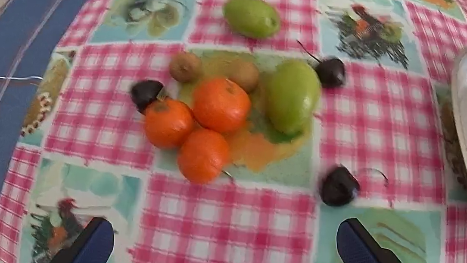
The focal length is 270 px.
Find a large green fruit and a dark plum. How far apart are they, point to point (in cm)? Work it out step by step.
Large green fruit: at (292, 96), depth ~ 17.6 cm
Dark plum: at (146, 94), depth ~ 20.0 cm
Offset in the image plane ~ 10.8 cm
Depth offset = 20.0 - 17.6 = 2.4 cm
Total distance = sqrt(offset in the image plane**2 + depth offset**2) = sqrt(10.8**2 + 2.4**2) = 11.1 cm
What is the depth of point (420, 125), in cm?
18.9
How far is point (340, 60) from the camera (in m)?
0.200
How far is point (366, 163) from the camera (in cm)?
18.3
